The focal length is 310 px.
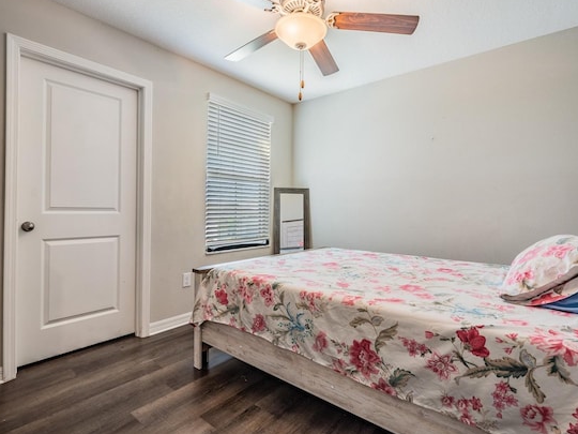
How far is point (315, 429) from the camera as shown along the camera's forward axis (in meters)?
1.45

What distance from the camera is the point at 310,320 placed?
142 centimetres

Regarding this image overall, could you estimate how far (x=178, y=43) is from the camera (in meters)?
2.51

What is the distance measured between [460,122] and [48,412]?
3.47 m

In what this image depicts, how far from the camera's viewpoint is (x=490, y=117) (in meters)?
2.52

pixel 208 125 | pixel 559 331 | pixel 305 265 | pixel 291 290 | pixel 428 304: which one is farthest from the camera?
pixel 208 125

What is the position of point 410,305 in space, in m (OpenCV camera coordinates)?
(0.49, 0.36, 1.23)

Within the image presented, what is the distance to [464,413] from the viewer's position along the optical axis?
101cm

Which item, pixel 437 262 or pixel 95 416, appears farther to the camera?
pixel 437 262

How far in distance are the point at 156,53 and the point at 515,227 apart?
329 cm

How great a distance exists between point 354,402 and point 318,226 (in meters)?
2.50

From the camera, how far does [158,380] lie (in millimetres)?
1875

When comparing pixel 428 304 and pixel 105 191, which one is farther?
pixel 105 191

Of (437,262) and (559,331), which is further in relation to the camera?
(437,262)

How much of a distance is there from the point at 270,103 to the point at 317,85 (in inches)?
25.2

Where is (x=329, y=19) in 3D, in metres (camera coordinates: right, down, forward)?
(0.23, -1.11, 1.70)

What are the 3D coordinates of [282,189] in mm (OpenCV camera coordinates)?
(-82, -343, 3728)

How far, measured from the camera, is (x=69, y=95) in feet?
7.14

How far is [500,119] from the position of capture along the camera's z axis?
97.7 inches

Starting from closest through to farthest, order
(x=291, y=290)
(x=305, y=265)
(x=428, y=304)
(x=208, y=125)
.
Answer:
(x=428, y=304) < (x=291, y=290) < (x=305, y=265) < (x=208, y=125)

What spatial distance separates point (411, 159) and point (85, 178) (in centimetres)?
280

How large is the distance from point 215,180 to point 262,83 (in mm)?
1180

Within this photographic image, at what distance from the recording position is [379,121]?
3.17 metres
